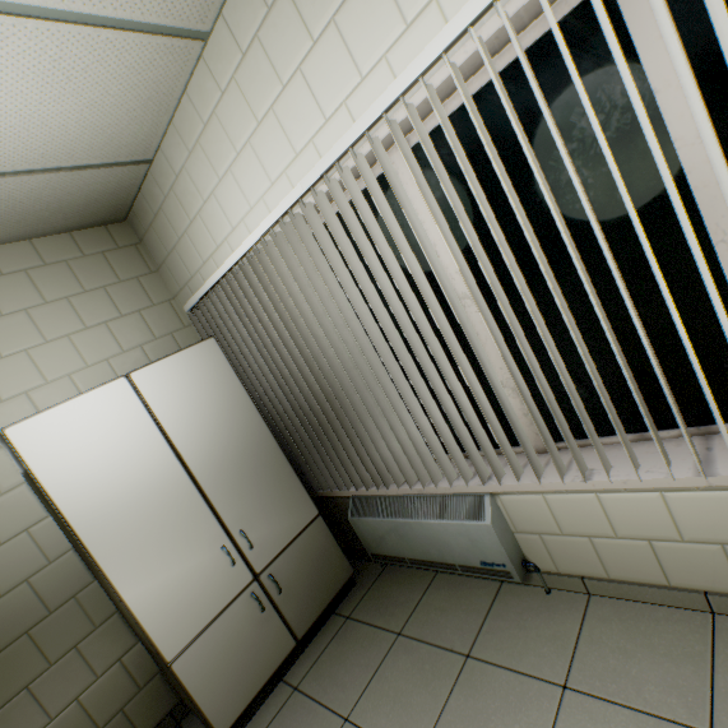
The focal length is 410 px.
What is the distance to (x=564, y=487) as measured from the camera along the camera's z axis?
1.76 metres

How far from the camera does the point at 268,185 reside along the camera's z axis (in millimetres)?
2200

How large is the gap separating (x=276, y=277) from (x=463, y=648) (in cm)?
226

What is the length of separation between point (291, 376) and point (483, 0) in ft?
6.54

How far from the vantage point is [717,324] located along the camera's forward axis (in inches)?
55.5

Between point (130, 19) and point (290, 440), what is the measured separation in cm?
244

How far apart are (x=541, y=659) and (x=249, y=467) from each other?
1.94 meters

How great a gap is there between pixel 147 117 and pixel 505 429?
2.61m

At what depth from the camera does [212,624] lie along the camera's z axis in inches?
93.5

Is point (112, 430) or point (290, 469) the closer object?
point (112, 430)

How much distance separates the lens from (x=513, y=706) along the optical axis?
1.74 meters

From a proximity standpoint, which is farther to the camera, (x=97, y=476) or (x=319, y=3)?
(x=97, y=476)

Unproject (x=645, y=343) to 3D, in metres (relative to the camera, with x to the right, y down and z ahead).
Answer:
(0.90, -0.06, 1.28)

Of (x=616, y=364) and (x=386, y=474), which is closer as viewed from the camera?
(x=616, y=364)

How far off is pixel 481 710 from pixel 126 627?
88.0 inches

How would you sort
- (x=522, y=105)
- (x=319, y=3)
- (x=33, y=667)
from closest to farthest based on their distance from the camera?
(x=522, y=105)
(x=319, y=3)
(x=33, y=667)

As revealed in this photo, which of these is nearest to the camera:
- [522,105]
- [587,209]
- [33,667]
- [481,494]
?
[587,209]

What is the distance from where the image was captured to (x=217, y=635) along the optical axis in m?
2.38

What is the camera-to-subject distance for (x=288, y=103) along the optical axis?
190 centimetres

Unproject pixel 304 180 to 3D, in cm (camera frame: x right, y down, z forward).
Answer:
(-27, -84, 188)

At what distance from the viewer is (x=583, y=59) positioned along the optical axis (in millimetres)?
1329

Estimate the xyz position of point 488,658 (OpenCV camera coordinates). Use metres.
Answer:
(0.62, 1.46, 2.00)

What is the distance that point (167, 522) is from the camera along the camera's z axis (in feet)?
7.75
